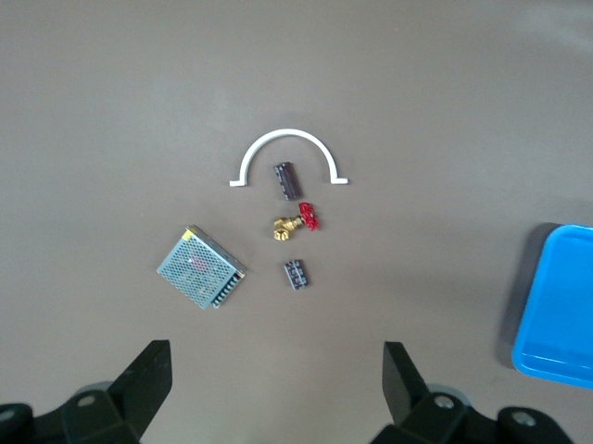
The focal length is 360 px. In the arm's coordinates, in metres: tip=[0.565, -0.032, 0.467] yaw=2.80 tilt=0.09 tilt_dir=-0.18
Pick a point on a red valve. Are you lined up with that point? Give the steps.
Red valve: at (308, 216)
Where the gripper would land: (318, 233)
Offset right in the image ≈ -0.016 m
Offset up in the image ≈ 0.033 m
Image right, in the arm's axes = (cos(yaw), sin(yaw)) = (cos(2.80), sin(2.80)) = (-0.942, 0.335)
Image up, in the arm's axes = (-sin(yaw), cos(yaw)) = (-0.335, -0.942)
Move = offset right × image right + offset up × image up = -0.016 × (-0.942, 0.335) + 0.033 × (-0.335, -0.942) = (0.004, -0.036) m
Target = tip + move = (0.565, -0.032) + (0.004, -0.036) = (0.569, -0.068) m
Distance to move = √(0.004² + (-0.036)²) = 0.036 m
Lined up (within 0.02 m)? 0.036 ≥ 0.02, so no
